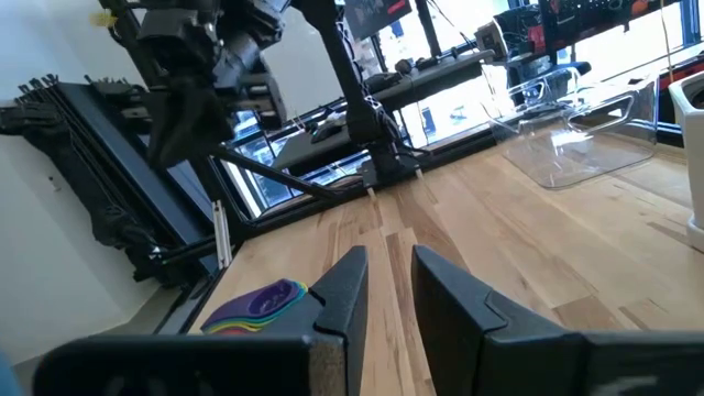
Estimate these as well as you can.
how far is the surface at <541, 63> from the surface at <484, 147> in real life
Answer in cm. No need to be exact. 226 cm.
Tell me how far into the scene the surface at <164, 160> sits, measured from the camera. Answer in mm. 309 mm.
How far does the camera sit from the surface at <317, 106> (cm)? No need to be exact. 336 cm.
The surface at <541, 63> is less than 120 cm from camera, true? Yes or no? No.
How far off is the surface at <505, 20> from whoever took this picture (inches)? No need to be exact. 101 in.
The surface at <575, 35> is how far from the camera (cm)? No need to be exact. 226 cm.
